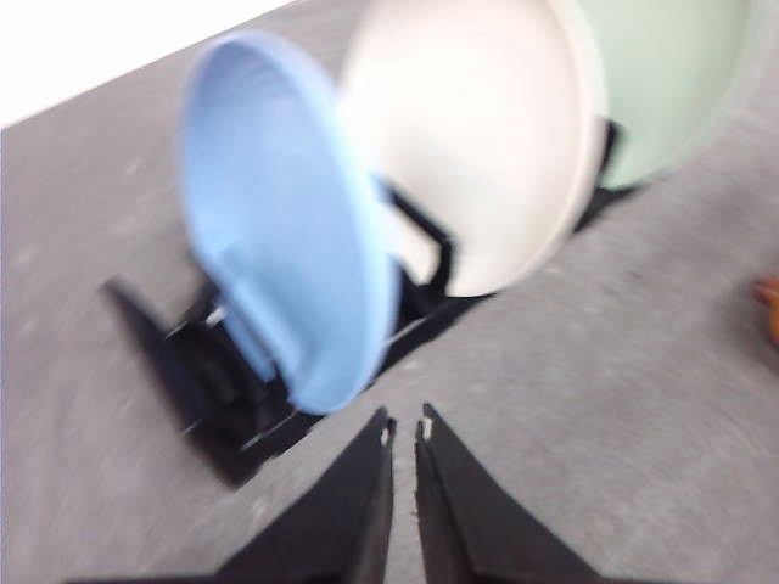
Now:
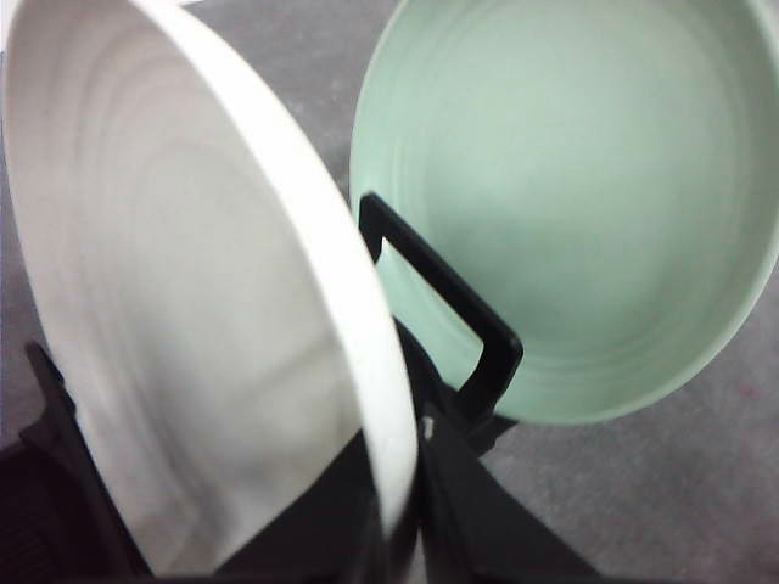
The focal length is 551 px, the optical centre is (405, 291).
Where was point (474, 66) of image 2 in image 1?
out of view
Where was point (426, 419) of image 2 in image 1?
on the gripper
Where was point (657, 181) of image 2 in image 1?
[679, 20]
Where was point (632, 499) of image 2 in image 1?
[690, 232]
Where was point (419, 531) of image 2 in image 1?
on the gripper
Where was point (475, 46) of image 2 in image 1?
out of view
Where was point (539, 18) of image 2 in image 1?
out of view
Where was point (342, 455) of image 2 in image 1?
on the gripper
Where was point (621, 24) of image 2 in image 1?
out of view
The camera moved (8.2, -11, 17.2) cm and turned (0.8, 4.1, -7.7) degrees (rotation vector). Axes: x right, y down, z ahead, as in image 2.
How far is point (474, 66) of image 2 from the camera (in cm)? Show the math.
Match in image 1: out of view, so can't triangulate
Estimated depth ≈ 26.9 cm
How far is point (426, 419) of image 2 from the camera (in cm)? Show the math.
Match in image 1: it moves with the camera, so can't triangulate
Estimated depth ≈ 11.6 cm
